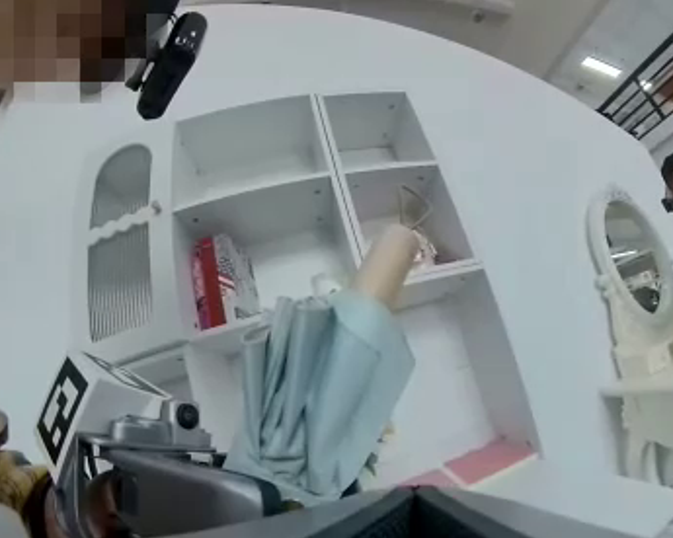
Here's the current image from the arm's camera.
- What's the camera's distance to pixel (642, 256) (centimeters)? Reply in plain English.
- 96.7 cm, roughly.
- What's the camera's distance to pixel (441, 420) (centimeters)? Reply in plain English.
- 71.5 cm, roughly.
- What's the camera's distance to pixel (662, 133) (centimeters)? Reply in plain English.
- 202.1 cm, roughly.
